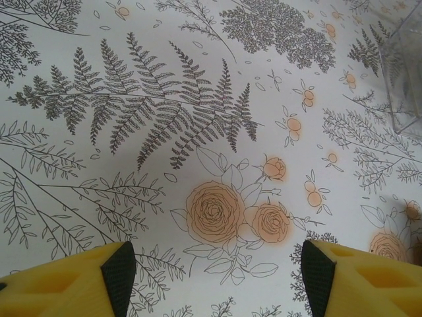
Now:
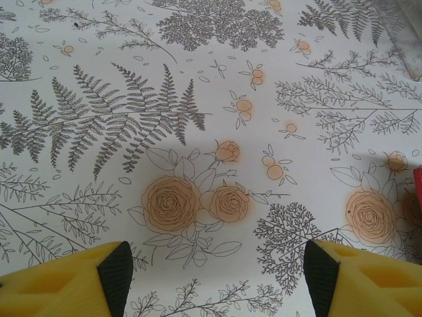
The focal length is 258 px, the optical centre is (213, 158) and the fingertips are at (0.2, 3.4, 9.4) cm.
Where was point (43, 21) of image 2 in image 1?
out of view
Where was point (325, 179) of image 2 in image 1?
[355, 215]
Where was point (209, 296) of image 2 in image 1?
[242, 316]
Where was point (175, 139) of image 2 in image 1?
[226, 143]
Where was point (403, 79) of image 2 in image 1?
out of view
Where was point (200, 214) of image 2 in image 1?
[243, 229]
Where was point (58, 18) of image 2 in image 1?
out of view
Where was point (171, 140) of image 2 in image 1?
[222, 144]
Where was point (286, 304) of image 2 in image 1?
out of view
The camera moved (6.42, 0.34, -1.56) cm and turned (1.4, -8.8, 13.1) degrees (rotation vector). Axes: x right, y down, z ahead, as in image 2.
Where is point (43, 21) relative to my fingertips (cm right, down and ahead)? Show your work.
In image 1: out of view, so can't triangulate
Depth ≈ 22.6 cm
Right of the camera ≈ -15.1 cm
Down from the camera ≈ -12.2 cm
From the fingertips = (right, down, depth) − fingertips = (-15.1, -12.2, 22.6) − (0.2, 3.4, 9.4) = (-15.3, -15.6, 13.2) cm
Between the fingers? no
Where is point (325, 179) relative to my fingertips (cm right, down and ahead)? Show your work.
In image 1: (355, 215)
Lens distortion: small
Corrected for the turn = (355, 215) rotated by (-1.4, 8.8, -13.1) degrees = (424, 186)
Parallax in x = 424 − 325 = 99 px
Pixels from centre = 424 − 213 = 211 px
Depth = (focal length × move right − pixels from centre × move ahead) ÷ parallax = (258 × 6.42 − 211 × (-1.56)) ÷ 99 = (1656.36 − (-329.16)) ÷ 99 = 1985.52 ÷ 99 = 20.1 cm
Right of the camera = (x − centre x) × depth ÷ focal length = (325 − 213) × 20.1 ÷ 258 = 8.7 cm
Down from the camera = (y − centre y) × depth ÷ focal length = (179 − 158) × 20.1 ÷ 258 = 1.6 cm
From the fingertips = (right, down, depth) − fingertips = (8.7, 1.6, 20.1) − (0.2, 3.4, 9.4) = (8.5, -1.8, 10.7) cm
Between the fingers? no
